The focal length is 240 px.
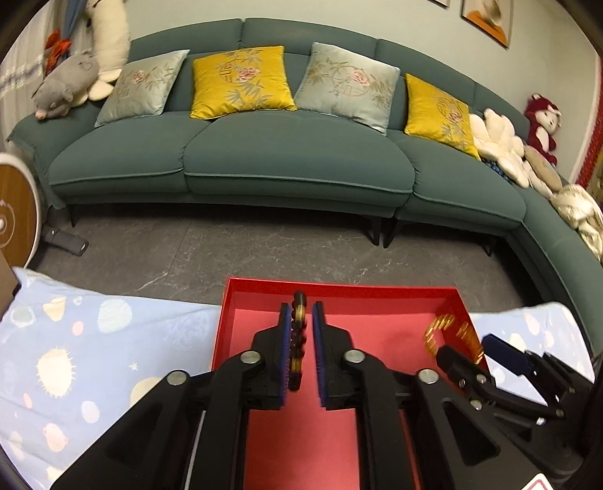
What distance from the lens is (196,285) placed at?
0.689m

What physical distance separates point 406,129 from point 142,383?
3.847 ft

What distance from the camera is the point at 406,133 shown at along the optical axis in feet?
2.997

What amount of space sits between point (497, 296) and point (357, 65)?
1.205 m

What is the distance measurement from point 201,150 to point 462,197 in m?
0.851

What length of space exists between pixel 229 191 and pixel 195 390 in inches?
25.62

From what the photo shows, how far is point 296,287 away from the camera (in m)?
0.206

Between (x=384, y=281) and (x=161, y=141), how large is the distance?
0.883 m

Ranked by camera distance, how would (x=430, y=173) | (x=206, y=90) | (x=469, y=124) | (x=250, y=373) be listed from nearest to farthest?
1. (x=250, y=373)
2. (x=430, y=173)
3. (x=206, y=90)
4. (x=469, y=124)

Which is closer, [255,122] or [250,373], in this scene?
[250,373]

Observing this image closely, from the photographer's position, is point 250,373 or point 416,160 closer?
point 250,373

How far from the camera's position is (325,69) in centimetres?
82.7

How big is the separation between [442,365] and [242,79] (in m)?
1.039

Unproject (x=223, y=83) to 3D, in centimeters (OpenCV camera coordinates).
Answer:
(-30.9, -64.4, 76.1)

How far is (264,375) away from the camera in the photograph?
6.8cm

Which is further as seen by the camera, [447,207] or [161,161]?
[447,207]

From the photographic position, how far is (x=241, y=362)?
6.9 cm

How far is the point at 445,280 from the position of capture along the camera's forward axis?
0.845m

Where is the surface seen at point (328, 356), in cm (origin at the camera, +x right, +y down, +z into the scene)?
(0.9, 3.8, 7.5)

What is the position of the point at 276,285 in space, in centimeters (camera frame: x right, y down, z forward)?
(-2.1, 3.5, 20.4)

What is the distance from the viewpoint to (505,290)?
0.843 meters

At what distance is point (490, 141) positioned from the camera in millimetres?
935

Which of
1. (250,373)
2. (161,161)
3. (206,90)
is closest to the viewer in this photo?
(250,373)
